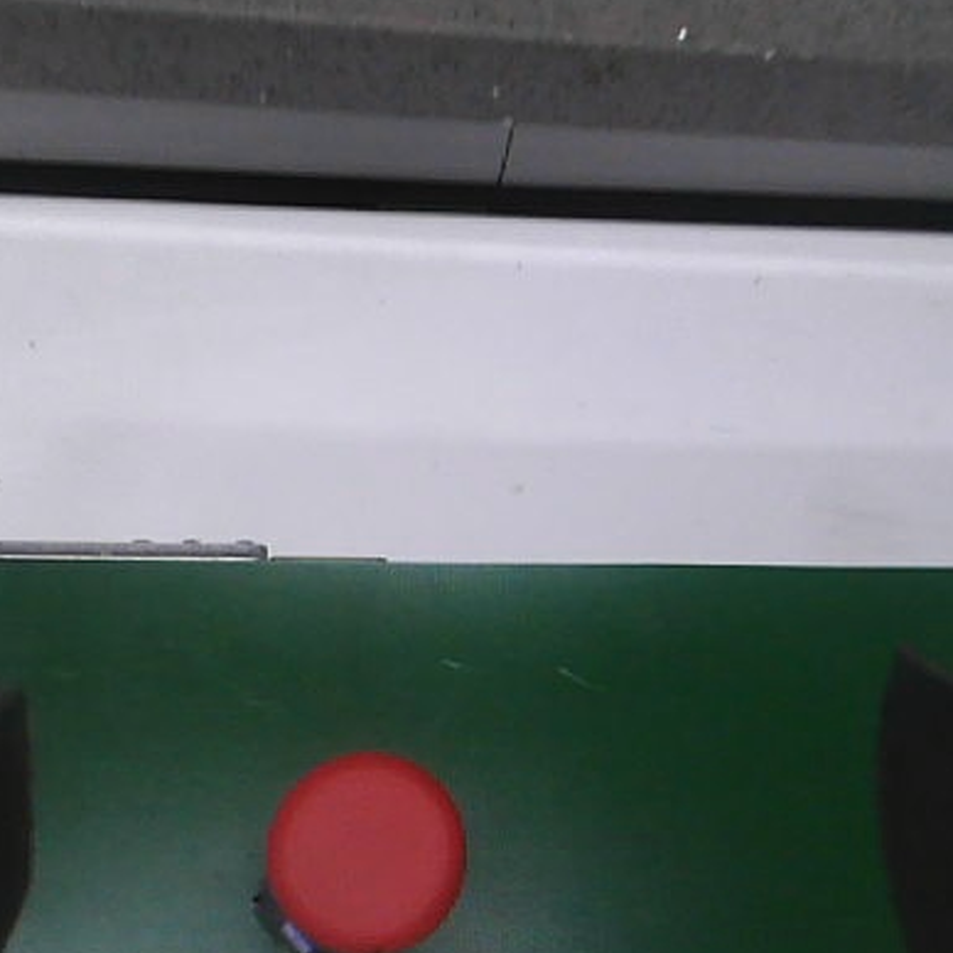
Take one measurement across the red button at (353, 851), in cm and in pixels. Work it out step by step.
Real size ≈ 3.6 cm
Opposite edges: (300, 781), (422, 942)
Apparent size = √((422 − 300)² + (942 − 781)²) = 202 px
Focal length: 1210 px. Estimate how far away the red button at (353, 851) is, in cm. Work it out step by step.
Distance from the camera = focal length × real size ÷ apparent size = 1210 × 3.6 ÷ 202 = 21.6 cm
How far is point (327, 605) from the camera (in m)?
0.328
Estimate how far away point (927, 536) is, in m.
0.444
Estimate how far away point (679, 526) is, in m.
0.429
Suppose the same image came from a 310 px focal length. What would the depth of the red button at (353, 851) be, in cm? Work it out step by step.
Distance from the camera = focal length × real size ÷ apparent size = 310 × 3.6 ÷ 202 = 5.5 cm
